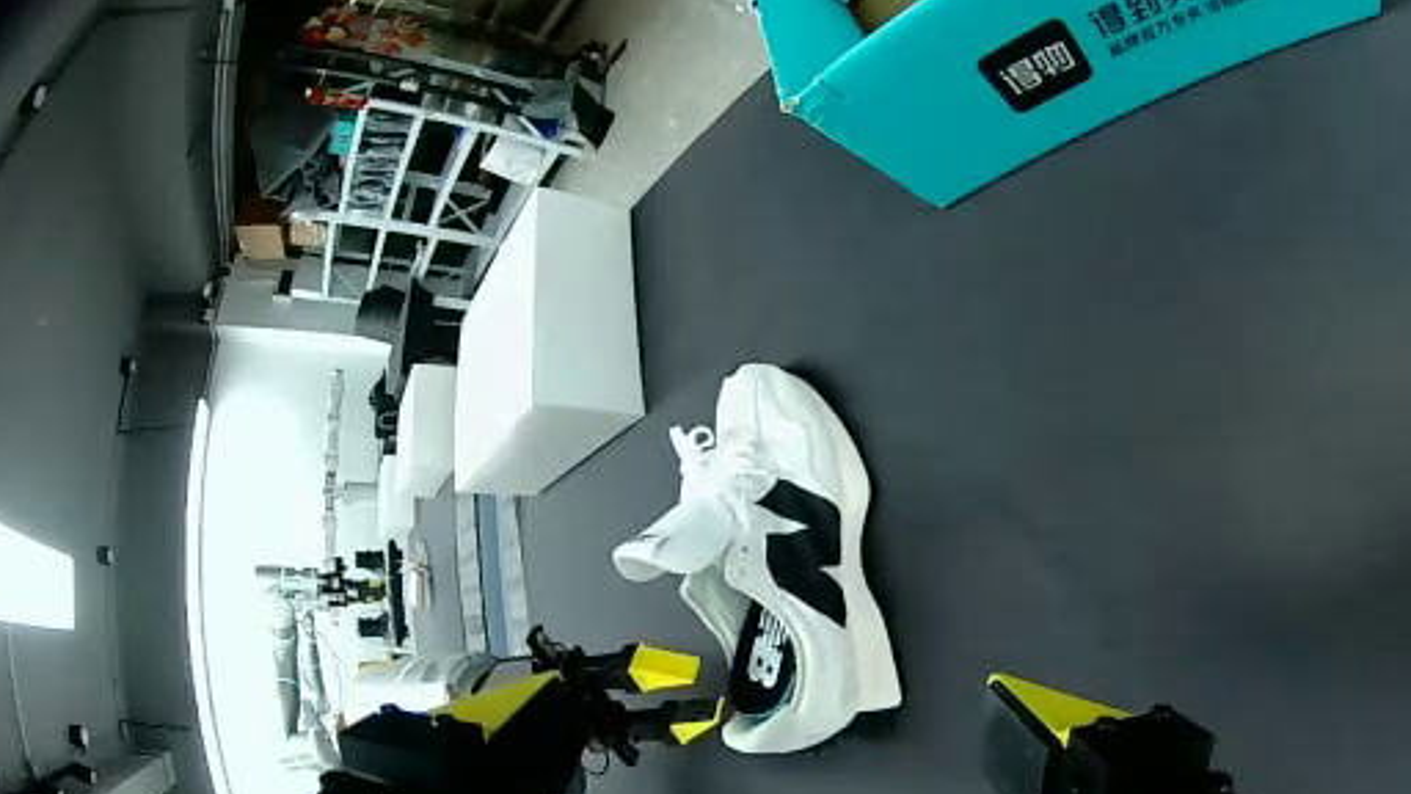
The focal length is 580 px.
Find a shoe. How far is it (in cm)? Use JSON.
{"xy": [764, 533], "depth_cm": 37.6}
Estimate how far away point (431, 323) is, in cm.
311.5
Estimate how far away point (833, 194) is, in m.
0.451
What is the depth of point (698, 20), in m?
2.180
